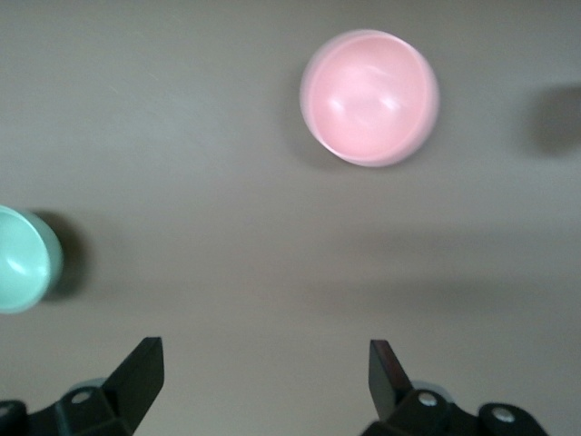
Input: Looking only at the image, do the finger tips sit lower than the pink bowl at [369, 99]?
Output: yep
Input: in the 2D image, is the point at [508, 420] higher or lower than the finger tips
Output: lower
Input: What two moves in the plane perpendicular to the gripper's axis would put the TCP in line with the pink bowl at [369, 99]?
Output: right: 10.5 cm / up: 17.1 cm
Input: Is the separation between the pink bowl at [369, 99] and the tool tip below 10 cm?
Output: nope
